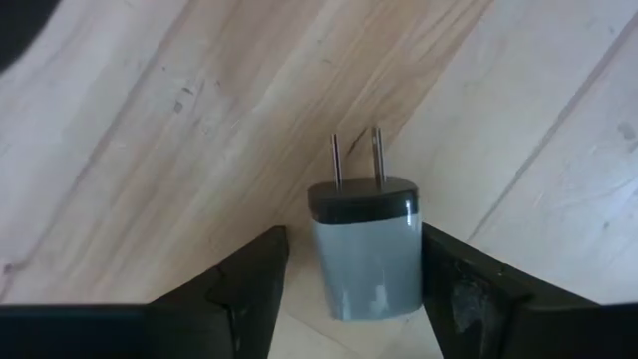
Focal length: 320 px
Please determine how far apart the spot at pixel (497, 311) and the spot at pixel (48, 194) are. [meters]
0.125

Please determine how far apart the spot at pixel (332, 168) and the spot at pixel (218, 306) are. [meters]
0.059

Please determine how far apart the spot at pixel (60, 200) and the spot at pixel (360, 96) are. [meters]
0.098

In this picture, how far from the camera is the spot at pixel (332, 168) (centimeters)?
10.4

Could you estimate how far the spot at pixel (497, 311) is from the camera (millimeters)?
61

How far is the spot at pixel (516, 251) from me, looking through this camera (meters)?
0.115

